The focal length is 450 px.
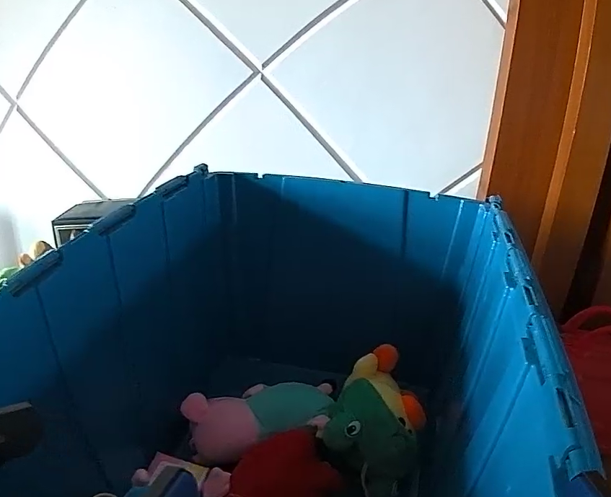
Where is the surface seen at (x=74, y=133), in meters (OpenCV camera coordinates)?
(-0.514, -0.278, 0.872)

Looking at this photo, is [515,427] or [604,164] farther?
[604,164]

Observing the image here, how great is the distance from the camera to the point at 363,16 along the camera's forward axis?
747 millimetres

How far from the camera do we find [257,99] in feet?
2.713

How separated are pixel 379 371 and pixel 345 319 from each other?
11.9 cm

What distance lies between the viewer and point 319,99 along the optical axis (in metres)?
0.817

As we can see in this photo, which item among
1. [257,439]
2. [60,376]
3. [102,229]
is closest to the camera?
[60,376]

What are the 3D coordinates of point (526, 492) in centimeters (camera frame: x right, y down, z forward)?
(10.9, 11.9, 17.6)

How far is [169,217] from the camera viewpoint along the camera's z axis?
1.669 ft

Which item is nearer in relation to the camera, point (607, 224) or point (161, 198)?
point (161, 198)

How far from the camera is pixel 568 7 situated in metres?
0.587

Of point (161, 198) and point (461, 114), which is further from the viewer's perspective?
point (461, 114)

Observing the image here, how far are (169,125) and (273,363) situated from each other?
0.525m

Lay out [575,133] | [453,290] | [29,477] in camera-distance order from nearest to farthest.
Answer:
[29,477] → [453,290] → [575,133]

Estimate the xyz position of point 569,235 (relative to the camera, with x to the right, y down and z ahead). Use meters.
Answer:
(0.474, -0.043, 0.710)

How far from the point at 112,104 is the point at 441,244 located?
72.2 cm

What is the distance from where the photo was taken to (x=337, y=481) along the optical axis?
41.8 cm

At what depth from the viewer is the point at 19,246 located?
989mm

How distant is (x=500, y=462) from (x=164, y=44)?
0.885 m

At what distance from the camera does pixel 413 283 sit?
58.2 centimetres

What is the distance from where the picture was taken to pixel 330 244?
1.960 ft

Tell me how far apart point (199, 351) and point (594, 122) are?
72.3 centimetres

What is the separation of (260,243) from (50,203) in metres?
0.642
